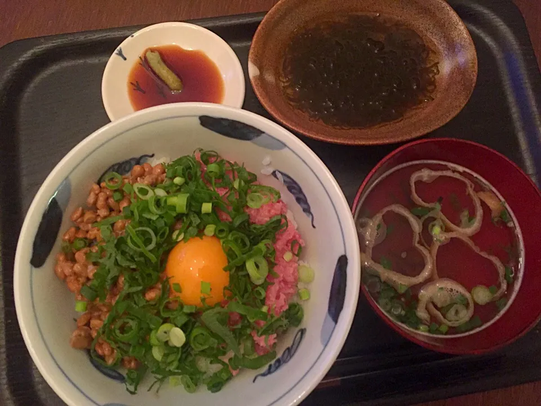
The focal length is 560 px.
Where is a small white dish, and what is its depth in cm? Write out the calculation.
Pixel: (169, 38)
Edge pixels: (103, 71), (235, 54)
Apparent size = sqrt((235 - 103)^2 + (71 - 54)^2) = 133 px
Actual size: about 8.5 cm
Distance = focal length * actual size / apparent size = 560 * 8.5 / 133 = 35.8 cm
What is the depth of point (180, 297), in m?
0.27
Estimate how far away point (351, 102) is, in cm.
35.5
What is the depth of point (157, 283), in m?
0.27
